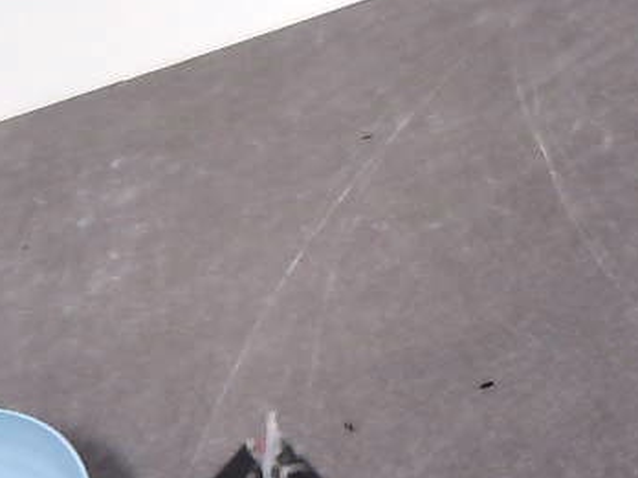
Operator: What is the distance between the camera and the table @ (492, 233)?
[A] 39 centimeters [B] 18 centimeters [C] 9 centimeters
Robot: [A] 39 centimeters
Operator: Need depth of the surface at (484, 228) from the camera.
[A] 39 centimeters [B] 25 centimeters
Robot: [A] 39 centimeters
Operator: distance from camera to the surface at (88, 209)?
[A] 54 centimeters [B] 92 centimeters
Robot: [A] 54 centimeters
